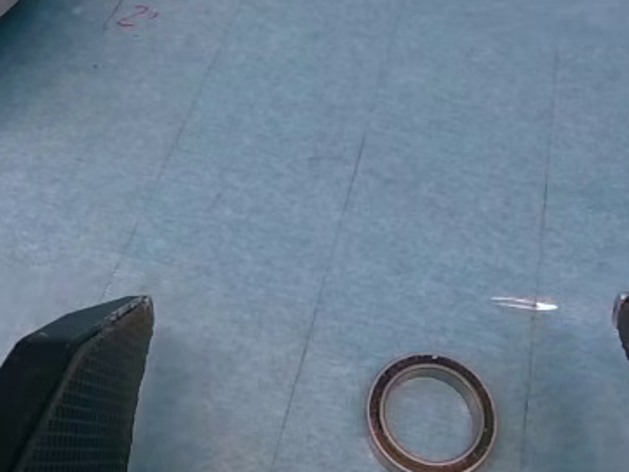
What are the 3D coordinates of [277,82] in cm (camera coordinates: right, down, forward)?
(-0.9, -3.7, 16.8)

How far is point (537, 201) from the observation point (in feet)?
0.501

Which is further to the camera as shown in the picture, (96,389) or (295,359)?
(295,359)

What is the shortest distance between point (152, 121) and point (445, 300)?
7.7 centimetres

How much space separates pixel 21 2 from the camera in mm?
180

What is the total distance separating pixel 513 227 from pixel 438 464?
0.056 metres

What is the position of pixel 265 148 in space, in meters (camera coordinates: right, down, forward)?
(-0.011, -0.020, 0.156)

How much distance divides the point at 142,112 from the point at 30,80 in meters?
0.029

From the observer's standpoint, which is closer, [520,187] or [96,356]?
[96,356]

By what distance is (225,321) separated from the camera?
13.1cm

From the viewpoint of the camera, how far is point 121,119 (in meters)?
0.159

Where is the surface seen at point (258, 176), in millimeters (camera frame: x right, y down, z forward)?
(-12, -13, 152)

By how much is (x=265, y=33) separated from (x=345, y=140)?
40 millimetres

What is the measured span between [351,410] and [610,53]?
0.121 metres

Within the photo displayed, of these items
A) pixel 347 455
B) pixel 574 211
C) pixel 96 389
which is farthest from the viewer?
pixel 574 211

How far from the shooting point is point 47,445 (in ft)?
0.224

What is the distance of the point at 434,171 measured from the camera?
15.5 centimetres

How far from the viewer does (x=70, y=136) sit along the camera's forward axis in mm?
155

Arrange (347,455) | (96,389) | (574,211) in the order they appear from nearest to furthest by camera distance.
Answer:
(96,389) < (347,455) < (574,211)

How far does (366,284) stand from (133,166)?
0.057m

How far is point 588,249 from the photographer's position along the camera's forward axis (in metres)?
0.146

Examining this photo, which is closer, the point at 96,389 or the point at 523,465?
the point at 96,389

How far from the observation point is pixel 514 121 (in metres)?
0.166
